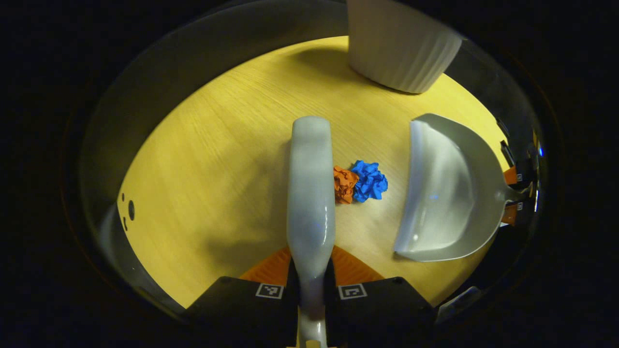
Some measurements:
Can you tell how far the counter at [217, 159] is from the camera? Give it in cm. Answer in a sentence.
The z-distance from the camera to the counter at [217, 159] is 17.2 cm.

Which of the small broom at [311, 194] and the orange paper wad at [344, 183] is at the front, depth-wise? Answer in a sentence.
In the depth comparison of the small broom at [311, 194] and the orange paper wad at [344, 183], the closer one is the small broom.

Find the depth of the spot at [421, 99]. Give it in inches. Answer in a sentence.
The distance from the camera to the spot at [421, 99] is 7.4 in.

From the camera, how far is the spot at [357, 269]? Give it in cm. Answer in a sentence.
Relative to the camera, the spot at [357, 269] sits at a depth of 9.2 cm.

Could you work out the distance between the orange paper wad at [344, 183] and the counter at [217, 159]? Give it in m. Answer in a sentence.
The orange paper wad at [344, 183] and the counter at [217, 159] are 0.156 m apart.

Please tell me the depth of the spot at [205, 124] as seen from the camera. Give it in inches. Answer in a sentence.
Looking through the camera, the spot at [205, 124] is about 7.2 in away.

